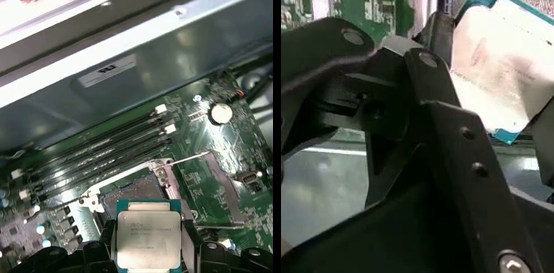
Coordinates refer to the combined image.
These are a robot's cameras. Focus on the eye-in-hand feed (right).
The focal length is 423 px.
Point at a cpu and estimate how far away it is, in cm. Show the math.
Pixel: (515, 59)
Endpoints: (452, 32), (552, 95)
Span in pixels = √((552 − 452)² + (95 − 32)²) = 118 px
Actual span ≈ 4.4 cm
Depth = focal length × actual span ÷ span in pixels = 423 × 4.4 ÷ 118 = 15.8 cm
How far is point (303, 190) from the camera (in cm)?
22.5
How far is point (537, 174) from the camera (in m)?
0.262
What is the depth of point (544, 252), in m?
0.079
